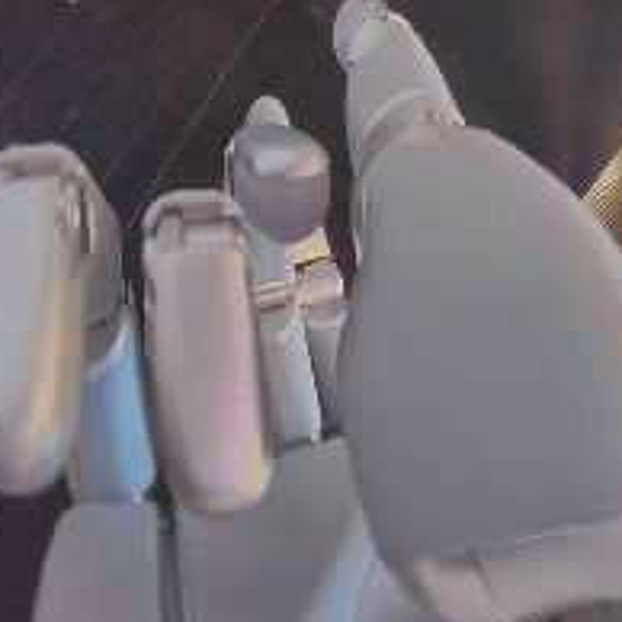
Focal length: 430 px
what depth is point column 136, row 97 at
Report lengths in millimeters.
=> 661
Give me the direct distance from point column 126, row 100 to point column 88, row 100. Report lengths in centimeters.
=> 6.4
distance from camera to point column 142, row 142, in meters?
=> 0.669
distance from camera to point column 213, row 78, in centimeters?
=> 73.2
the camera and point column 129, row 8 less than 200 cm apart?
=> Yes
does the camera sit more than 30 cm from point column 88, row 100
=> Yes
